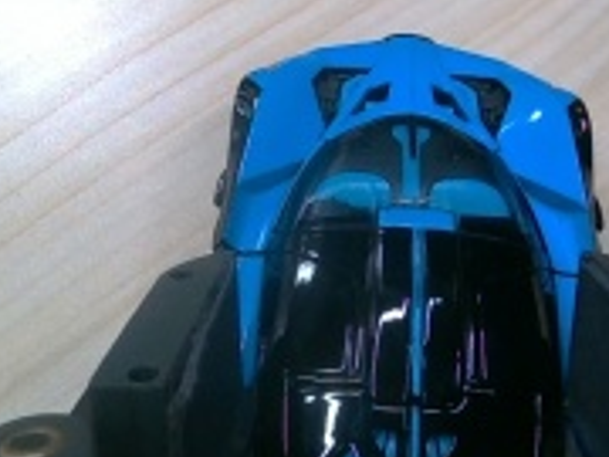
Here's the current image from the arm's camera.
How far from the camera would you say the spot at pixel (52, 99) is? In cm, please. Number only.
17.0
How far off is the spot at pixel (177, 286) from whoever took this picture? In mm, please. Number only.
89
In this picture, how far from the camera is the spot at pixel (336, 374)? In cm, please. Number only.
8.6
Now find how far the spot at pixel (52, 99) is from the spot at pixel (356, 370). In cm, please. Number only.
11.5
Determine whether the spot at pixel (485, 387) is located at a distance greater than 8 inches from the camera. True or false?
false
